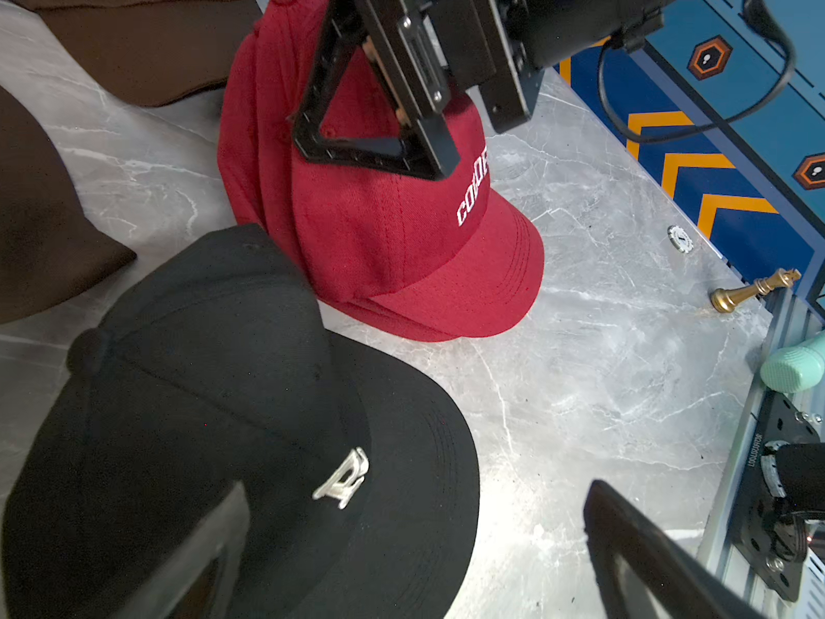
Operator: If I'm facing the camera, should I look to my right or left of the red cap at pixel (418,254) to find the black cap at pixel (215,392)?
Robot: right
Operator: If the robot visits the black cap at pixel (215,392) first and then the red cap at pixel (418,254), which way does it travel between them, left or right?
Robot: right
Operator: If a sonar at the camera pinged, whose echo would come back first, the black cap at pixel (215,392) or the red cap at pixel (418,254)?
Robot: the black cap
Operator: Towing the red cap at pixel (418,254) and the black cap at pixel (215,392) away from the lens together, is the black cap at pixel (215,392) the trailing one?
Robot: yes
